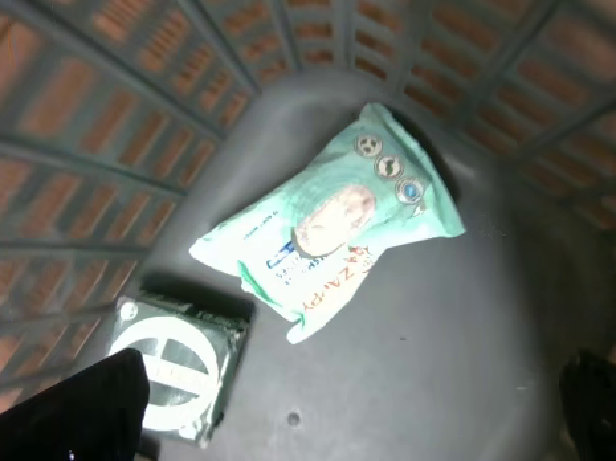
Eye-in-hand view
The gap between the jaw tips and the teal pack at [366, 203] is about 12.2 cm.
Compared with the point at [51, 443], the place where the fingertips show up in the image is higher.
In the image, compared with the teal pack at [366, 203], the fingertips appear lower.
